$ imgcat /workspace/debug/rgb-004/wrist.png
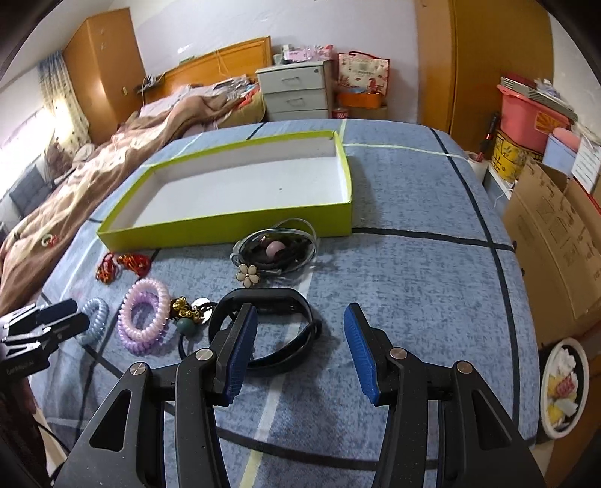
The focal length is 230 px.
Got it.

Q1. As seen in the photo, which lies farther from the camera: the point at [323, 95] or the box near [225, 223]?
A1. point at [323, 95]

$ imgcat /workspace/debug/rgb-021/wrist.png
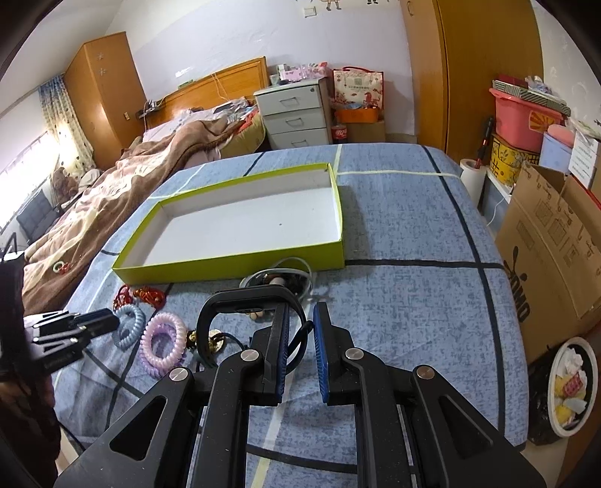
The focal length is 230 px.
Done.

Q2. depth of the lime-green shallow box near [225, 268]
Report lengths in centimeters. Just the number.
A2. 19.9

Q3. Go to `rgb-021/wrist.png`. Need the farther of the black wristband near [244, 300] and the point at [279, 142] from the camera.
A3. point at [279, 142]

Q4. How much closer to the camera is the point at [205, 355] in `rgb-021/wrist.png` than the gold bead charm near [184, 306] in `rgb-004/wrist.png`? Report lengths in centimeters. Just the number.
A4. 2.4

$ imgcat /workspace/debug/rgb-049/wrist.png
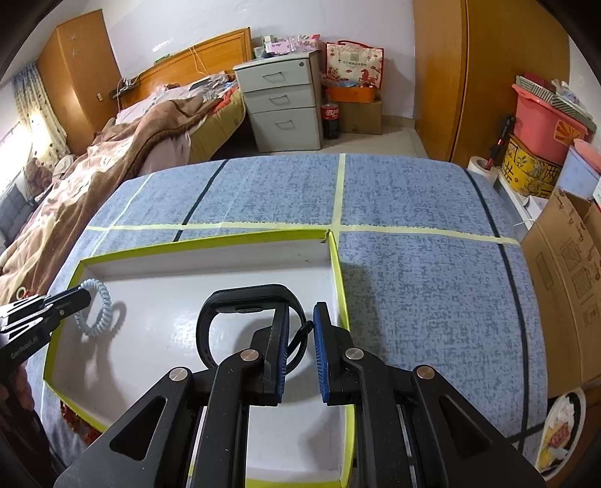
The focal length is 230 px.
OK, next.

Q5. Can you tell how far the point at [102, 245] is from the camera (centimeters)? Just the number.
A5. 23.2

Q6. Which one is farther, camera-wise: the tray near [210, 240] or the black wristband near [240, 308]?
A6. tray

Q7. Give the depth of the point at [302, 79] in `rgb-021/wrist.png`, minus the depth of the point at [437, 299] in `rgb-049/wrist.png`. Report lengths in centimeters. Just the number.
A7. 107.9

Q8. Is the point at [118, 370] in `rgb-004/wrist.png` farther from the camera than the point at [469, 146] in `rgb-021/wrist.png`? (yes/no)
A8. No.

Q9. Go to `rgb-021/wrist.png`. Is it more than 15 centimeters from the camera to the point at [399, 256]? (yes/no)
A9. Yes.

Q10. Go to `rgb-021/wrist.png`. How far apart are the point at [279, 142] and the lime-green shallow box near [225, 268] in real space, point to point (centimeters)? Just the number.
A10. 136.1

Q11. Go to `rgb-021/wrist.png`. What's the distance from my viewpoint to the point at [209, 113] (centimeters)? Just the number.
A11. 140.1

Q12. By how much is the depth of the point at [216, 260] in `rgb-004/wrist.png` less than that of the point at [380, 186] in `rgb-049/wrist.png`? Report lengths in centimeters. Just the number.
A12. 2.8

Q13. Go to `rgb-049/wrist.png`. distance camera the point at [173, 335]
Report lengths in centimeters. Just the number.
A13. 14.5

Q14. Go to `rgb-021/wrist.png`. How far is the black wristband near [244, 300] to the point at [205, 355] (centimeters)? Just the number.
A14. 4.3

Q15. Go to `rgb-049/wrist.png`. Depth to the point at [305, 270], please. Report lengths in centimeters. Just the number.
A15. 16.4

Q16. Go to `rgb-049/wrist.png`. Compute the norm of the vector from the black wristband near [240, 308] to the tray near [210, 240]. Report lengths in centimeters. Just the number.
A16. 6.0

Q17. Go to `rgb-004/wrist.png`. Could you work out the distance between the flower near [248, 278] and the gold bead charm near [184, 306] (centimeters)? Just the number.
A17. 5.0

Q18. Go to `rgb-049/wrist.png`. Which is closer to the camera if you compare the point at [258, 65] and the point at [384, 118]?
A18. point at [258, 65]

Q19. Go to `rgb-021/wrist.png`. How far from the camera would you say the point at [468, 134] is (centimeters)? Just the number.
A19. 70.1

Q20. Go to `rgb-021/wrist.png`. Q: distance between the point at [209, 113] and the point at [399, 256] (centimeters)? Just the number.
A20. 175.7

